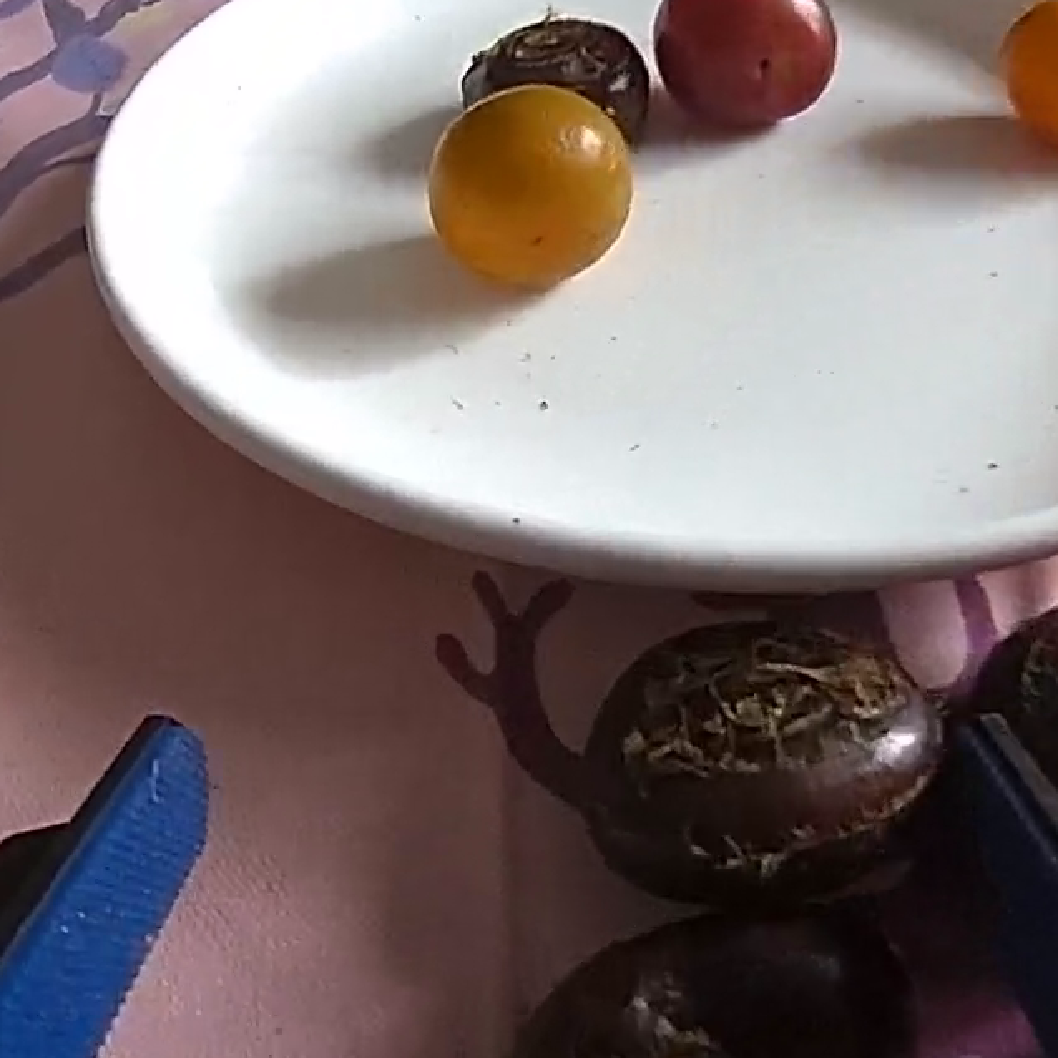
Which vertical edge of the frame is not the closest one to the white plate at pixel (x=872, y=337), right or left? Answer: left
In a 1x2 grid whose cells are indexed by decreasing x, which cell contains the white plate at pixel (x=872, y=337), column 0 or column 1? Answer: column 0
